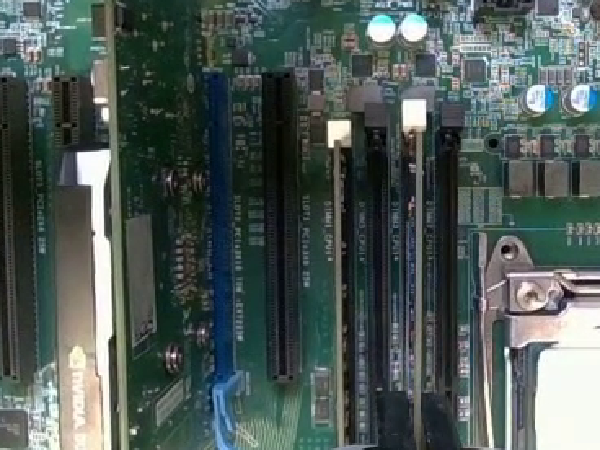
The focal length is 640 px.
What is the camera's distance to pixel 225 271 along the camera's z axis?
195 mm

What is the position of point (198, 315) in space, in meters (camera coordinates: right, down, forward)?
(-0.027, 0.024, 0.175)

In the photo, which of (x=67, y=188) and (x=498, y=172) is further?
(x=498, y=172)

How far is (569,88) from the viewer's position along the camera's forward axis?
0.18 meters

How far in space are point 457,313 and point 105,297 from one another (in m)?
0.10

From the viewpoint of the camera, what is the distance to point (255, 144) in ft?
0.64

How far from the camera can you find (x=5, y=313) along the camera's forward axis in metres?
0.20

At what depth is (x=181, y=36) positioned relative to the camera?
0.16 metres

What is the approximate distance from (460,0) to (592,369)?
115mm

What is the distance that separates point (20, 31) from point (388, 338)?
0.14m

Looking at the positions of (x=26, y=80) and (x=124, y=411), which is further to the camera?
(x=26, y=80)

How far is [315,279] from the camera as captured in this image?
0.19m

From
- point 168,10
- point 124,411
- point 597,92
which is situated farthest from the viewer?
point 597,92

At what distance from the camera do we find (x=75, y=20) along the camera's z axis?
0.654ft

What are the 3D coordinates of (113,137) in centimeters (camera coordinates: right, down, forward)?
(-3.5, -1.7, 12.7)

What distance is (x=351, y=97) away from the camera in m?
0.19

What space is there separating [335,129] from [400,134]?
23mm
